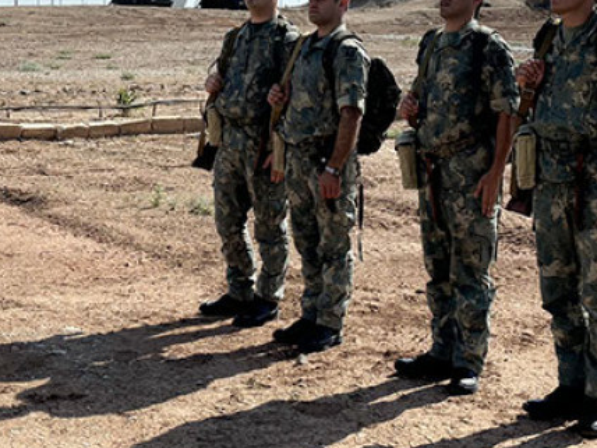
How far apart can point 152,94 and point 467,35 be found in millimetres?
14805

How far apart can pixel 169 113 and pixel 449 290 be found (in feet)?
38.0

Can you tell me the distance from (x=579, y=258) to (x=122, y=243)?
187 inches

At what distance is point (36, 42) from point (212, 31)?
5567 millimetres

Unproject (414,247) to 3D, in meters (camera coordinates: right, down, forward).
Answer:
(0.89, 0.18, 9.26)

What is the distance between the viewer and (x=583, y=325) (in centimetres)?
556

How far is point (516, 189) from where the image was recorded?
18.3 ft

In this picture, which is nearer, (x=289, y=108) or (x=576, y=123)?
(x=576, y=123)

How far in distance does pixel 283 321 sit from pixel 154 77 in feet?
56.6

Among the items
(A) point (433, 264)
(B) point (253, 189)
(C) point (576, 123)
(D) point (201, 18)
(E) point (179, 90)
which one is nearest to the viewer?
(C) point (576, 123)

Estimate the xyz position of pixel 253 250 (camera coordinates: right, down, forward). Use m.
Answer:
(-0.29, 0.17, 7.82)

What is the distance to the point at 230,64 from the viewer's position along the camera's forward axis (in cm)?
731

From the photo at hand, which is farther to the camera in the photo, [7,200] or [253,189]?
[7,200]

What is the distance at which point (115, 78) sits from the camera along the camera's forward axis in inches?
924

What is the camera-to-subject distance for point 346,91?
20.8ft

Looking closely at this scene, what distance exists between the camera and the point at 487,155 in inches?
230

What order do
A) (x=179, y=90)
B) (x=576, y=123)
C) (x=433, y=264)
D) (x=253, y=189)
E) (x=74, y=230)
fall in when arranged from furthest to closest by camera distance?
(x=179, y=90), (x=74, y=230), (x=253, y=189), (x=433, y=264), (x=576, y=123)

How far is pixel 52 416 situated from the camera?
5.60 meters

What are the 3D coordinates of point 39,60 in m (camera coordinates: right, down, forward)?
(-6.08, -3.84, 28.22)

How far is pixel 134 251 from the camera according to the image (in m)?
9.10

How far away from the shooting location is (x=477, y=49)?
18.9 ft

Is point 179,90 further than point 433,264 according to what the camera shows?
Yes

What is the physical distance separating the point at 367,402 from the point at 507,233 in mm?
4280
